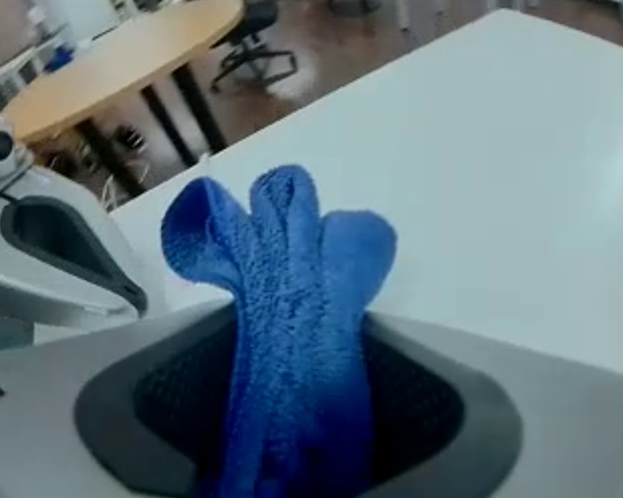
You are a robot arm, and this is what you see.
Camera-to-cloth at (279, 289) range?

93 mm.

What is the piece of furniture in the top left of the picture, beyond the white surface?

It is a table with a light wooden top and dark legs.

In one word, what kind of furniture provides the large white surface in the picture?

Table

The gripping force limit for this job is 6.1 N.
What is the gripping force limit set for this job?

6.1 N

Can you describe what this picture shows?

A gripper holds a bunched-up blue cloth over a white table, with a wooden table and an office chair in the background.

